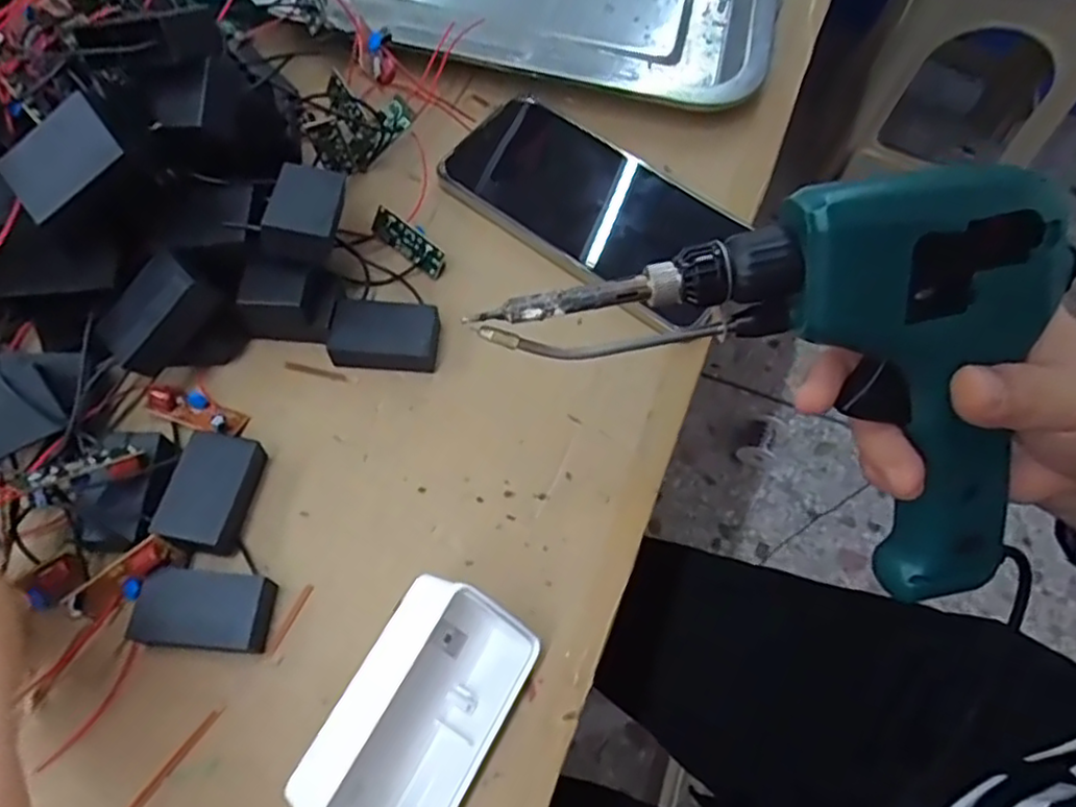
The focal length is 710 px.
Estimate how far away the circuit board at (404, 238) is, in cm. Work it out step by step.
Opposite edges: (374, 216), (444, 268)
Physical size across the line of sight ~ 4.4 cm
Apparent size = sqrt((444 - 374)**2 + (268 - 216)**2) = 87 px
Depth = focal length * physical size / apparent size = 710 * 4.4 / 87 = 35.9 cm
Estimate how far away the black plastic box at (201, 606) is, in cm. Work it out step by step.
Opposite edges: (133, 605), (272, 618)
Physical size across the line of sight ~ 5.6 cm
Apparent size = sqrt((272 - 133)**2 + (618 - 605)**2) = 140 px
Depth = focal length * physical size / apparent size = 710 * 5.6 / 140 = 28.4 cm
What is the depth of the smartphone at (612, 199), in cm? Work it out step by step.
Opposite edges: (439, 169), (747, 228)
Physical size across the line of sight ~ 16.7 cm
Apparent size = sqrt((747 - 439)**2 + (228 - 169)**2) = 314 px
Depth = focal length * physical size / apparent size = 710 * 16.7 / 314 = 37.8 cm
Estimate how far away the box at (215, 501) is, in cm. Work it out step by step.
Opposite edges: (229, 436), (189, 548)
Physical size across the line of sight ~ 5.1 cm
Apparent size = sqrt((229 - 189)**2 + (548 - 436)**2) = 119 px
Depth = focal length * physical size / apparent size = 710 * 5.1 / 119 = 30.4 cm
